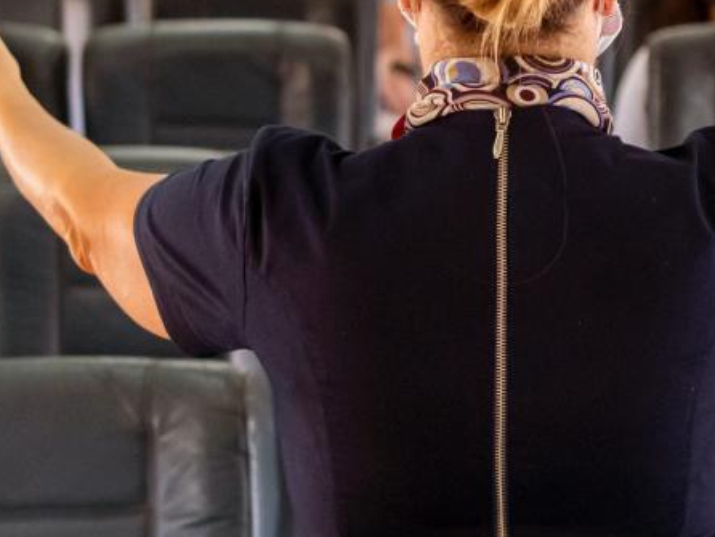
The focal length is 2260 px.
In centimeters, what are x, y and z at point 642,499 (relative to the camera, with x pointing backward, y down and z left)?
(-194, 20, -24)

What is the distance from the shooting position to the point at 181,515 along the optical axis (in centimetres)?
283

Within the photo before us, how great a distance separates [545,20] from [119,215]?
435 mm

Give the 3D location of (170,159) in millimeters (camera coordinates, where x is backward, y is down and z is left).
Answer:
(-3903, -187, 319)

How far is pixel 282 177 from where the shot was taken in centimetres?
196

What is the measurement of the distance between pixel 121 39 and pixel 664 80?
47.9 inches

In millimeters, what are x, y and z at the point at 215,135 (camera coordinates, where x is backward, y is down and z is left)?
(-5045, -295, 314)

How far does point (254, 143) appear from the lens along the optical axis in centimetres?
202

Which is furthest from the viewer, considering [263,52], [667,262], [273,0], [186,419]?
[273,0]

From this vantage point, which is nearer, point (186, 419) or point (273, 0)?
point (186, 419)

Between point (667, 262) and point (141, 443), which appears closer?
point (667, 262)

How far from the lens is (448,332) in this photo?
1.93 metres

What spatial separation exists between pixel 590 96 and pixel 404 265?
0.78ft

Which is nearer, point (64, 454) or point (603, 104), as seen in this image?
point (603, 104)

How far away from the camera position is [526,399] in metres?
1.92

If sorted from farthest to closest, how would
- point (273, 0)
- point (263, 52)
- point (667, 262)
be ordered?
1. point (273, 0)
2. point (263, 52)
3. point (667, 262)

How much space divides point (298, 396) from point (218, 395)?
2.78ft

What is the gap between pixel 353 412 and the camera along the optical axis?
196cm

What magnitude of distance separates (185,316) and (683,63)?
296cm

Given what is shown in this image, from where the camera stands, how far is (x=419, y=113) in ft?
6.57

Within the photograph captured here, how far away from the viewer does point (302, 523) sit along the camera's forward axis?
2057 millimetres

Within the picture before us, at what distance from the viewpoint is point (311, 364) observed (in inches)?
77.7

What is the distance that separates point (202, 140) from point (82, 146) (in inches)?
110
